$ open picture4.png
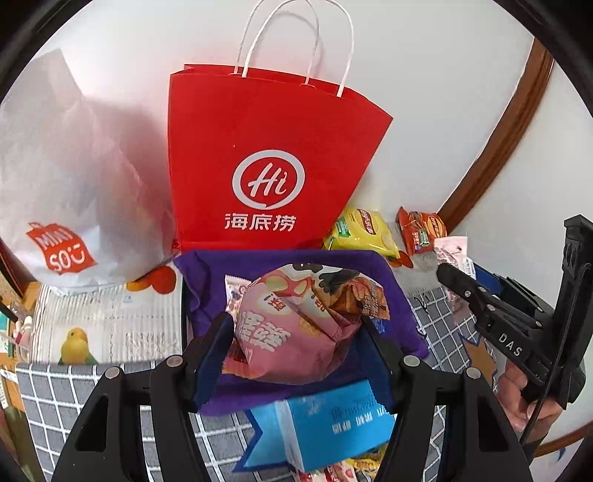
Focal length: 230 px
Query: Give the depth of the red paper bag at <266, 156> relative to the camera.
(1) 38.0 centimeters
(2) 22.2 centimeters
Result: 2
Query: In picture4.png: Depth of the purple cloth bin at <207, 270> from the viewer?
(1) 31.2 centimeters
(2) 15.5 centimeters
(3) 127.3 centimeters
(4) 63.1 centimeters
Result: 1
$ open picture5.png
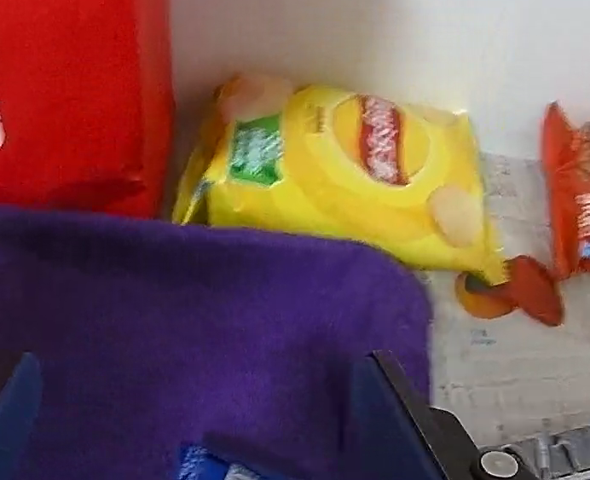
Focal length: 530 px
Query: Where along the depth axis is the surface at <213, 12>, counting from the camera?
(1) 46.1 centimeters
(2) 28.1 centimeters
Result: 2
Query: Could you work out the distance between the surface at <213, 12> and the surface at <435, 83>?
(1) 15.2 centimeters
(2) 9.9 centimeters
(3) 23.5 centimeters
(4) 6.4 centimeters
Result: 1
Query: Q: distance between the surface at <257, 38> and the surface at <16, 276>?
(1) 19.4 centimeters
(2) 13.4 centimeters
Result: 1
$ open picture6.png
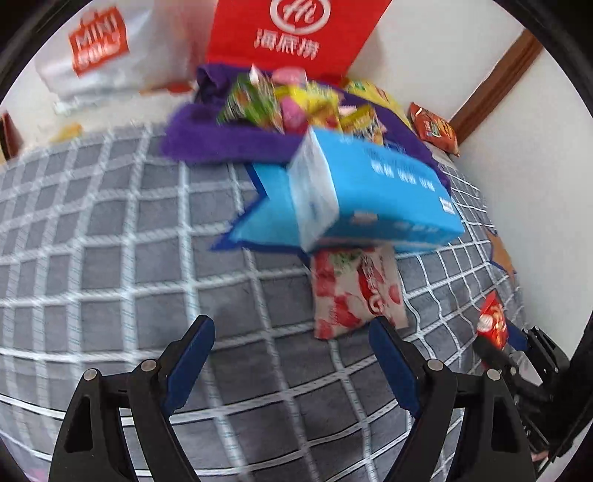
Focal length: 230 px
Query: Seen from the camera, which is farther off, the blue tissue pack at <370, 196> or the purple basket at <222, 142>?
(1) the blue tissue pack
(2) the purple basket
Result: 2
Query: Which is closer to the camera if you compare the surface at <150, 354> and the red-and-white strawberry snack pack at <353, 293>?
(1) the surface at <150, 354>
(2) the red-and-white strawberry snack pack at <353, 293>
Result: 1
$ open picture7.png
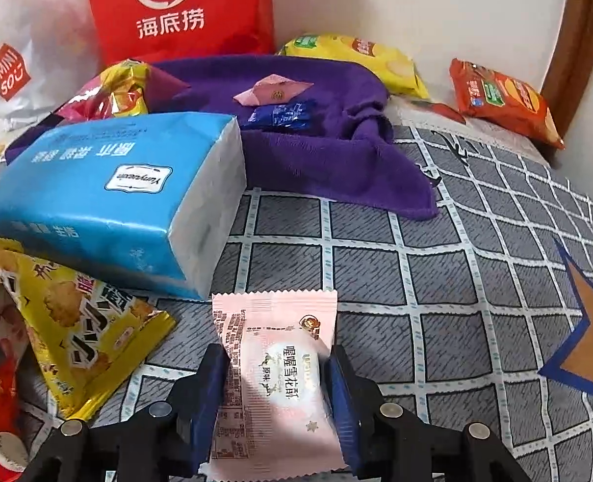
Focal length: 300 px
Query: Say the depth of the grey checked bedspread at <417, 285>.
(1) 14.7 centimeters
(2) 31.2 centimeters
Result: 1
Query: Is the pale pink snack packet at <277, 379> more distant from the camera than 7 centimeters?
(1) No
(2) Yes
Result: 2
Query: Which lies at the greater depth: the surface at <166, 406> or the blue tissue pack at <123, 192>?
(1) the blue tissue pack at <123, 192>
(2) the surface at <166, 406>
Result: 1
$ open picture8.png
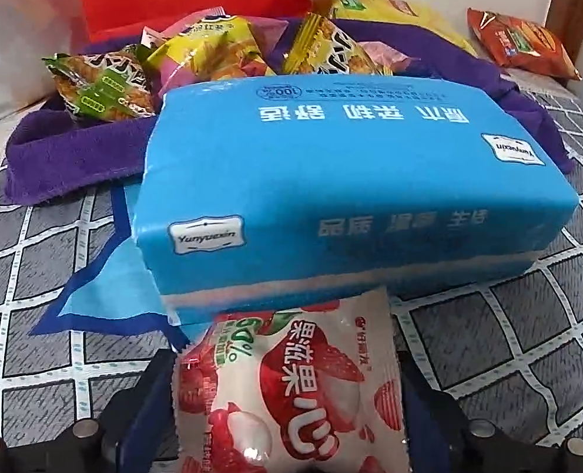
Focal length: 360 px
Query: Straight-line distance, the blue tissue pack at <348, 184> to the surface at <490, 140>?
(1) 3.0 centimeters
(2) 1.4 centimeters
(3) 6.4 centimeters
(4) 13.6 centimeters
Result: 3
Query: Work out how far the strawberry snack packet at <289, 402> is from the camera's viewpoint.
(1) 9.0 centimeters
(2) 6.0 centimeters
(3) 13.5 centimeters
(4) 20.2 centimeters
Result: 1
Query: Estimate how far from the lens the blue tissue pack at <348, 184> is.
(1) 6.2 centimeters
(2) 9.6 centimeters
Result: 2
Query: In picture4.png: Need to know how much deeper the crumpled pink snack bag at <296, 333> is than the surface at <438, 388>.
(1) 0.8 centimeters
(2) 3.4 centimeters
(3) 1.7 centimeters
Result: 2
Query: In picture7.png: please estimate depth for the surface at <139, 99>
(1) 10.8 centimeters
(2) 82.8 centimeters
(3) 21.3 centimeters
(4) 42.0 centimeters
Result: 3
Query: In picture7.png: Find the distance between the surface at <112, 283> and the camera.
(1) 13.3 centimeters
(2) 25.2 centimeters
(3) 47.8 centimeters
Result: 1
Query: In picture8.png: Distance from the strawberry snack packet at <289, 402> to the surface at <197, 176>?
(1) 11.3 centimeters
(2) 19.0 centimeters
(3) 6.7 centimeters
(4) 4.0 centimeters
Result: 3
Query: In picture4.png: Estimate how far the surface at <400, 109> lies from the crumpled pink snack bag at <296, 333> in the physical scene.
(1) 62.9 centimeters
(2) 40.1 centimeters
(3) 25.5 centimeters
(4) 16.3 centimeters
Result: 2
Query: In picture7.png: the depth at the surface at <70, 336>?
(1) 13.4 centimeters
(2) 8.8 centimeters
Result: 2
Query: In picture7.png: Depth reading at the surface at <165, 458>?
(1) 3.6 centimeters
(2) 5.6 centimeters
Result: 2
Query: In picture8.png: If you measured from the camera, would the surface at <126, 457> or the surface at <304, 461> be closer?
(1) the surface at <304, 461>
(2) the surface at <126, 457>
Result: 2
